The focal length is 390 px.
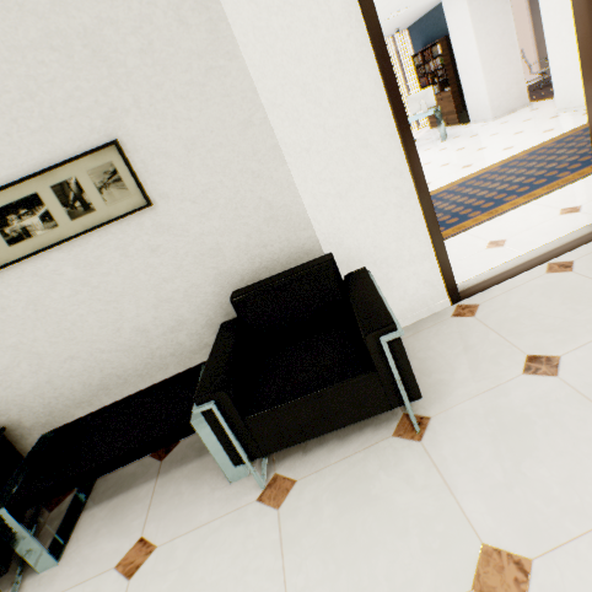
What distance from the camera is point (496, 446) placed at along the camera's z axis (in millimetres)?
1719

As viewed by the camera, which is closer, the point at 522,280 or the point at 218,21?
the point at 218,21

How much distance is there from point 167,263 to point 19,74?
1.21m

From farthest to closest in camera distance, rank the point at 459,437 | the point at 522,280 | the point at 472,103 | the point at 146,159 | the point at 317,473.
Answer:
the point at 472,103, the point at 522,280, the point at 146,159, the point at 317,473, the point at 459,437

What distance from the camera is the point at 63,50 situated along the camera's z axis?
204 cm

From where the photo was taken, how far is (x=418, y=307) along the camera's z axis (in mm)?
2808

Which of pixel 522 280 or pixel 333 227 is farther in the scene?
pixel 522 280

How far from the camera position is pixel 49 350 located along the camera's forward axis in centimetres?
259

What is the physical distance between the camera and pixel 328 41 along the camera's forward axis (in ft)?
7.04

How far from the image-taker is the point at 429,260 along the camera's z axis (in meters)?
2.69

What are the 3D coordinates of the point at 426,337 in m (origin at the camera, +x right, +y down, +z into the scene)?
(0.89, 0.27, 2.61)

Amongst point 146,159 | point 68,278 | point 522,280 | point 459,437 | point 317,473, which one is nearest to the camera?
point 459,437

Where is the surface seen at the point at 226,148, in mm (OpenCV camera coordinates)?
(-400, -874, 2286)

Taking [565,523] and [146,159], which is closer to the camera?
[565,523]

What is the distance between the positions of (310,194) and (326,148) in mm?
298

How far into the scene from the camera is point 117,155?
2230mm

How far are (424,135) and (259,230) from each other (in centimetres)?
1048

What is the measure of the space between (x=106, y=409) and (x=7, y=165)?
152 centimetres

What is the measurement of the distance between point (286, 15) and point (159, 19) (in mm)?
676

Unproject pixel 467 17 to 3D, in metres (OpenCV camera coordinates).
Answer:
(3.81, -6.17, 8.09)

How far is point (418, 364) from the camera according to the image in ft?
7.92

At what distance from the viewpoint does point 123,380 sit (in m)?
2.72

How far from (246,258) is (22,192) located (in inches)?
50.1
